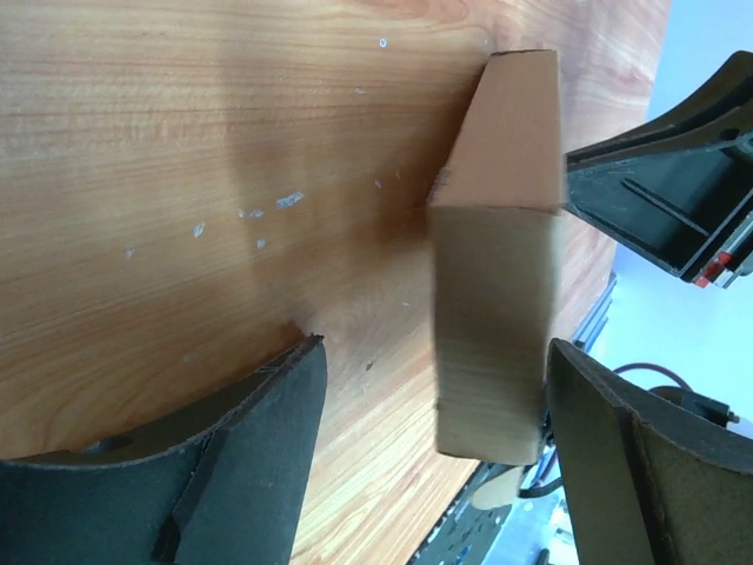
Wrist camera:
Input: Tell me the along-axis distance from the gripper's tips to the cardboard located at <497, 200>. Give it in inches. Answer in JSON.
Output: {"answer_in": 0.4}
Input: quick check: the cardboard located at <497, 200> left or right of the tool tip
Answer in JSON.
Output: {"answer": "right"}
